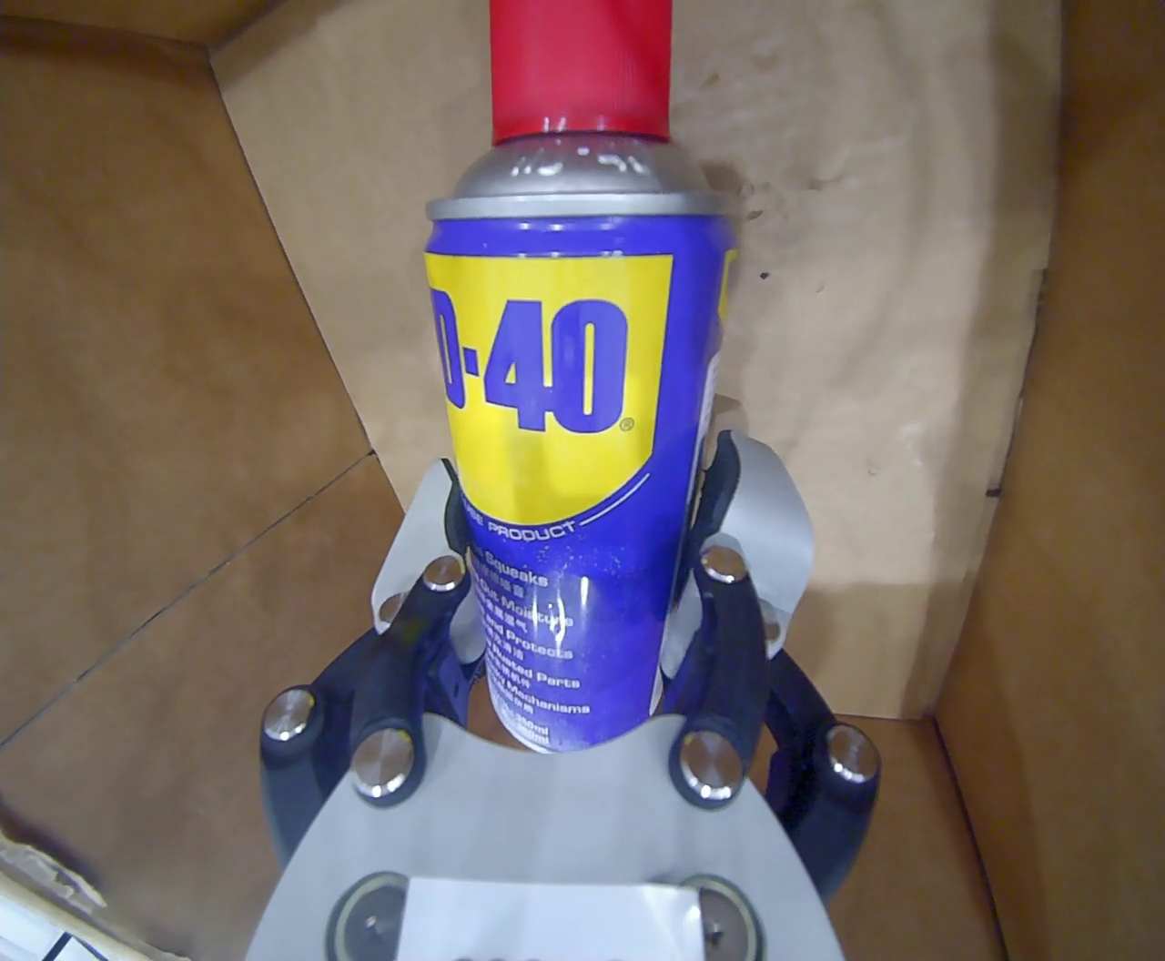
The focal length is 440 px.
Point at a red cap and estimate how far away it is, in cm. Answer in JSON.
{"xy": [572, 65], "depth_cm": 6.0}
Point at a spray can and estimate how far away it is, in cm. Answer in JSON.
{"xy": [580, 251], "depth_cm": 6.0}
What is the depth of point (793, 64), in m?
0.09
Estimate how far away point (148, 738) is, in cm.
10.4
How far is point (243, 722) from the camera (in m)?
0.13
